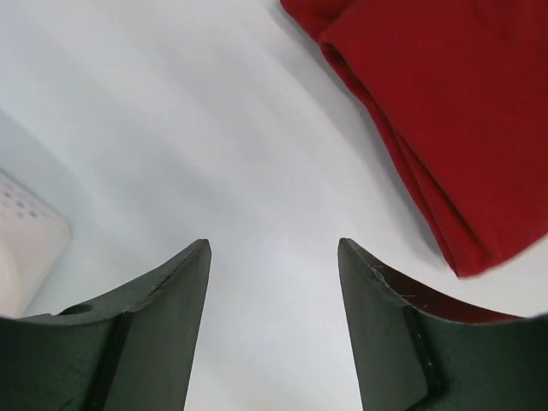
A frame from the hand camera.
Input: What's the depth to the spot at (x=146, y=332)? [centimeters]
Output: 8
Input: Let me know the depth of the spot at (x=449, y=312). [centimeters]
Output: 7
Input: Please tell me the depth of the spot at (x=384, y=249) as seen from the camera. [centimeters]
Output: 25
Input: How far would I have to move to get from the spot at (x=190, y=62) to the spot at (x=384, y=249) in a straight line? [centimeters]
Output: 19
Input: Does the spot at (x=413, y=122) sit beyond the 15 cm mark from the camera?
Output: yes
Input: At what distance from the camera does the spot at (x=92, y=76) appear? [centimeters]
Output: 24
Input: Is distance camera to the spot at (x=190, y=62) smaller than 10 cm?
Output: no
